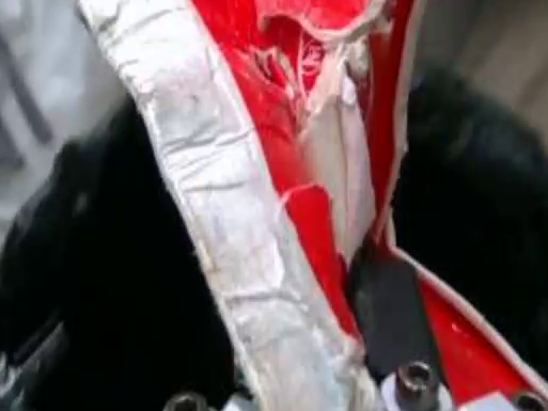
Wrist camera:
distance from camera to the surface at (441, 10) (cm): 100.3
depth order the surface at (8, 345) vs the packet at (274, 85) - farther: surface at (8, 345)
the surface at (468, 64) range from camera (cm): 106.1
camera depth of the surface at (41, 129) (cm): 52.2
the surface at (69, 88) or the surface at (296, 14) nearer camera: surface at (296, 14)
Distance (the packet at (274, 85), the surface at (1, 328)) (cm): 17.5
